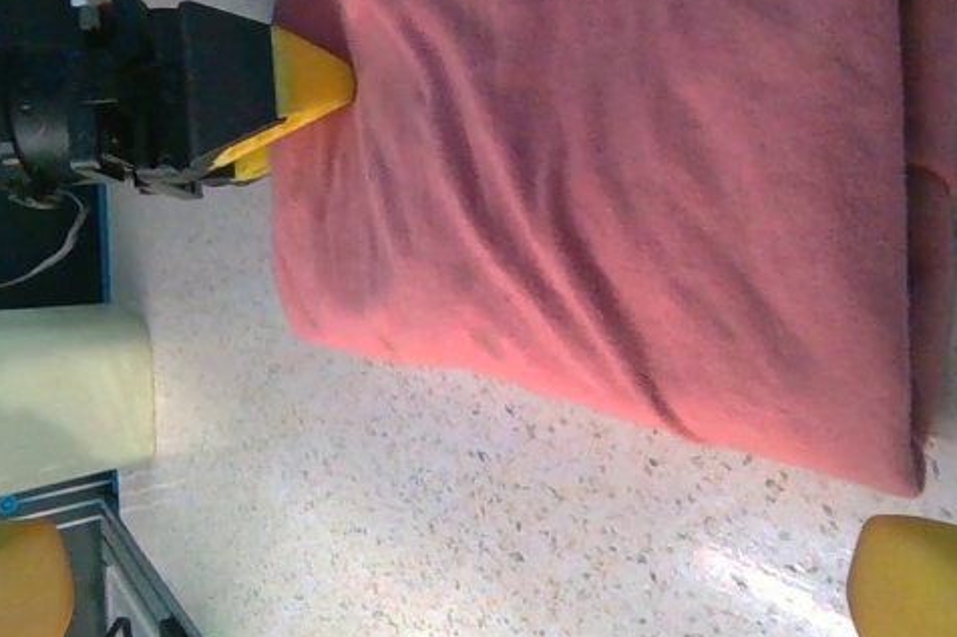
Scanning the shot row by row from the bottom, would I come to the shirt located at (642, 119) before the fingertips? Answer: no
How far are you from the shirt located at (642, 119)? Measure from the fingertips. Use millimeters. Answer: 125 mm
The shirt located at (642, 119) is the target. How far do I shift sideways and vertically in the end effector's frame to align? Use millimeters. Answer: right 45 mm, up 21 mm
